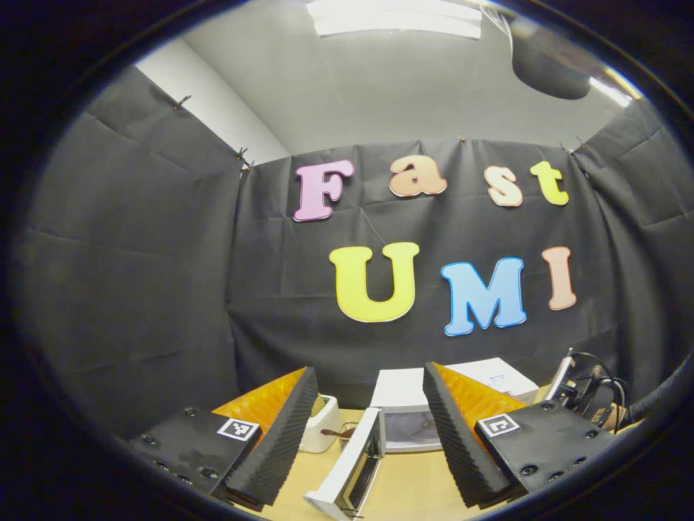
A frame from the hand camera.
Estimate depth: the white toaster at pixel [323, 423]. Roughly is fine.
The camera is 51 cm from the white toaster at pixel [323, 423].

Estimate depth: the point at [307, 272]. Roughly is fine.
The camera is 92 cm from the point at [307, 272].

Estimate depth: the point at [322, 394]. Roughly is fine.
The camera is 77 cm from the point at [322, 394].

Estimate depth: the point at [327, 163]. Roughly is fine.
The camera is 107 cm from the point at [327, 163].

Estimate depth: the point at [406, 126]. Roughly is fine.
The camera is 198 cm from the point at [406, 126].

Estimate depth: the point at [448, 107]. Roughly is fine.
The camera is 161 cm from the point at [448, 107].

